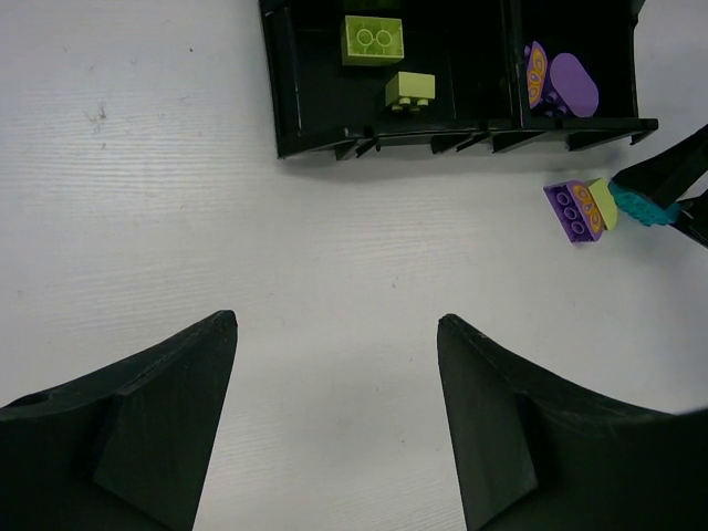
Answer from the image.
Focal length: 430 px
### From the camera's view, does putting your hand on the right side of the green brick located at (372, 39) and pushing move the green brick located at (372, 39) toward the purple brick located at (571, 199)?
no

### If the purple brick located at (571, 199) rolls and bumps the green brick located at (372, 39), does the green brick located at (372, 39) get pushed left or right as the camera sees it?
left

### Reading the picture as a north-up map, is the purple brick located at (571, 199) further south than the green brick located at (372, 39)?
yes

